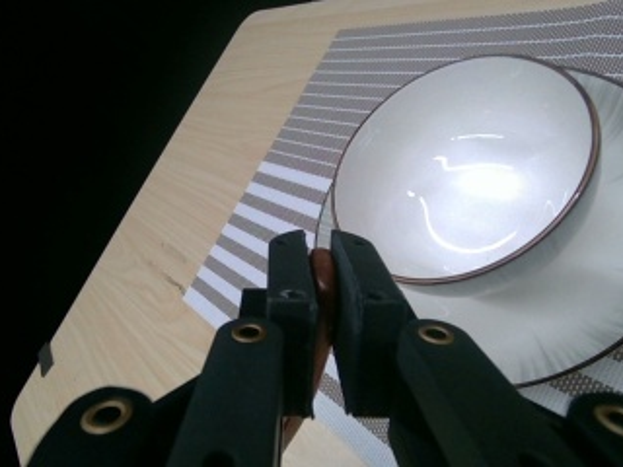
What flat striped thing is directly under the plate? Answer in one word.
Placemat
Work out how far the point at (372, 127) is from the camera's viewpoint. I need it in cm.
approximately 23.3 cm
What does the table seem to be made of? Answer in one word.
Wood
Can you tell how far the brown spoon handle at (324, 279) is from the camera (cm)?
approximately 9.5 cm
closest to cam between the white bowl at (466, 166) and the point at (614, 288)?
the point at (614, 288)
the point at (287, 279) further than 20 cm from cam
Write 1 for yes and 0 for no.
0
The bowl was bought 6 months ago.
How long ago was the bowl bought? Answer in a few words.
6 months ago
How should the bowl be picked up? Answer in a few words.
Gently, by the rim
